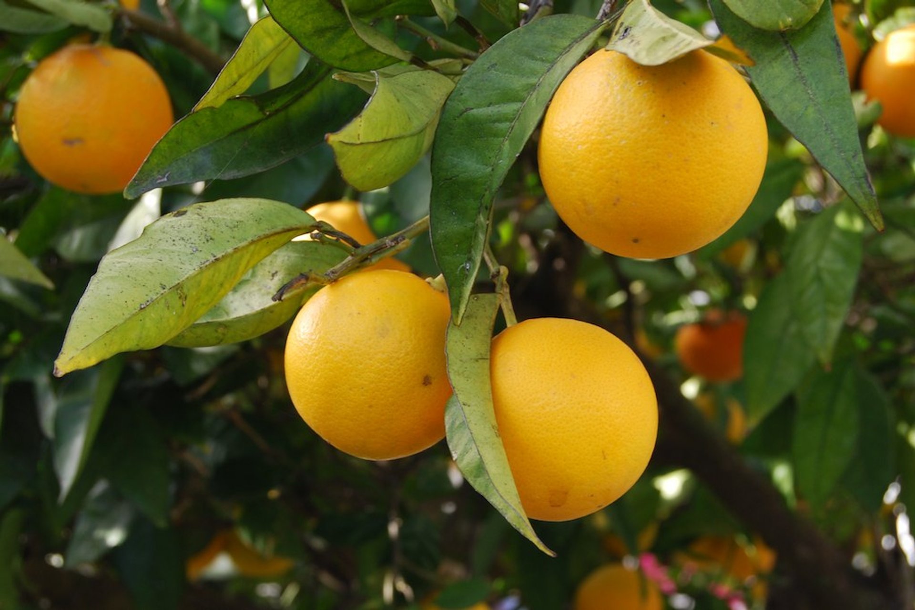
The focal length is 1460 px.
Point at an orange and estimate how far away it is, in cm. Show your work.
Location: (652, 153)
Edges: (541, 167), (766, 136)
Size in pixels = √((766 - 541)² + (167 - 136)²) = 227 px
True size ≈ 7.4 cm
Distance = focal length × true size / size in pixels = 1460 × 7.4 / 227 = 47.6 cm
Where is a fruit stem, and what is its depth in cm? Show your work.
Location: (355, 259)
Edges: (273, 297), (428, 224)
Size in pixels = √((428 - 273)² + (297 - 224)²) = 171 px
True size ≈ 6.2 cm
Distance = focal length × true size / size in pixels = 1460 × 6.2 / 171 = 52.9 cm
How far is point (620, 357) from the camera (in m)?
0.508
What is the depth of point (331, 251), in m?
0.540
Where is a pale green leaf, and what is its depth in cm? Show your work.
Location: (480, 414)
Edges: (470, 297), (538, 548)
Size in pixels = √((538 - 470)² + (548 - 297)²) = 260 px
True size ≈ 8.3 cm
Distance = focal length × true size / size in pixels = 1460 × 8.3 / 260 = 46.6 cm
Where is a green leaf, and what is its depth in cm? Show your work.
Location: (493, 135)
Edges: (452, 314), (545, 17)
Size in pixels = √((545 - 452)² + (314 - 17)²) = 311 px
True size ≈ 10.3 cm
Distance = focal length × true size / size in pixels = 1460 × 10.3 / 311 = 48.4 cm
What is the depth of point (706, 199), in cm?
47.4
